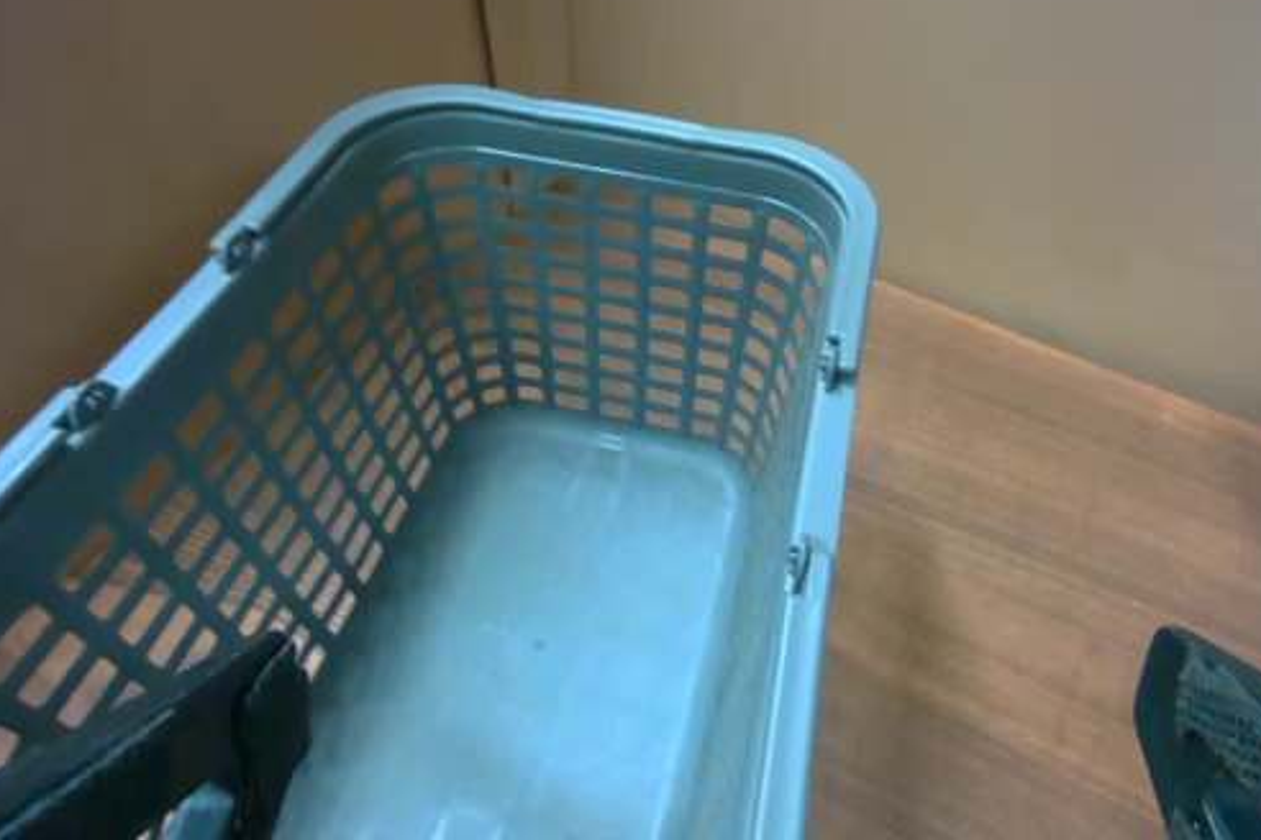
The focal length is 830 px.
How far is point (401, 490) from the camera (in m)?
0.559
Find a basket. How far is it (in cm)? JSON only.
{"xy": [452, 452], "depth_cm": 61.0}
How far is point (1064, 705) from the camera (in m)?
0.547
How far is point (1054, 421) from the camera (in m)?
0.718
